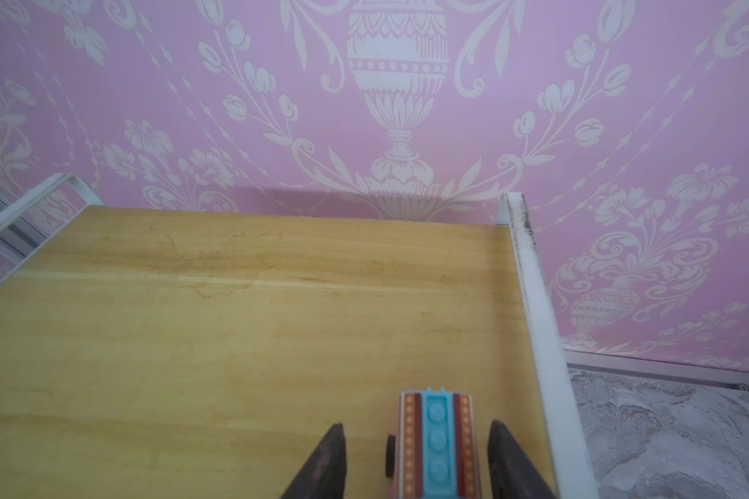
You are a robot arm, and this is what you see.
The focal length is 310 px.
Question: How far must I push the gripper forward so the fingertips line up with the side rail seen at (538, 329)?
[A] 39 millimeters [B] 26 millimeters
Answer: A

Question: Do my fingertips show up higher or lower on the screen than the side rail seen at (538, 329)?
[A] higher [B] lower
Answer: B

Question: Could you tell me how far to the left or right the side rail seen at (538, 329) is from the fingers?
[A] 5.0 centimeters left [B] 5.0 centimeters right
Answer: B

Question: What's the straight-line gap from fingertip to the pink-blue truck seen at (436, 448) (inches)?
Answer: 0.3 inches.

